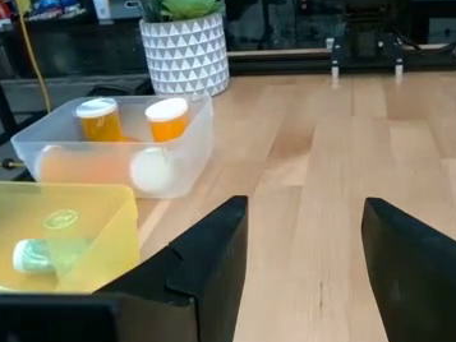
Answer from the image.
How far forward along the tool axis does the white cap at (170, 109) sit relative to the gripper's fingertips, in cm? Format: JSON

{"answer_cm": 34.2}

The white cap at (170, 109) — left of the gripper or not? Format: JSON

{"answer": true}

